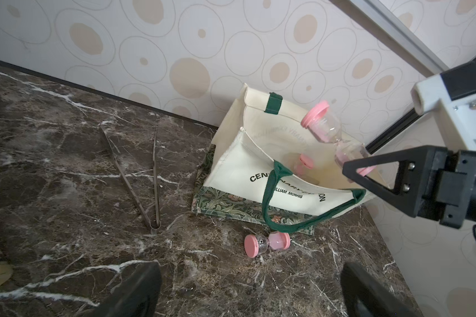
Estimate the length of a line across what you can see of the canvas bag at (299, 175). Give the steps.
Real size ≈ 29.0 cm
Endpoints: (220, 126), (352, 208)
Size in pixels = √((352 - 220)² + (208 - 126)²) = 155 px
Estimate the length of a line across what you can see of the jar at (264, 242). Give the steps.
Real size ≈ 10.4 cm
Endpoints: (244, 247), (289, 236)
Size in pixels = √((289 - 244)² + (247 - 236)²) = 46 px
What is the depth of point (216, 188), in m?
0.355
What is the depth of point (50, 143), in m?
0.347
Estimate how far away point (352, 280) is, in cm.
8.6
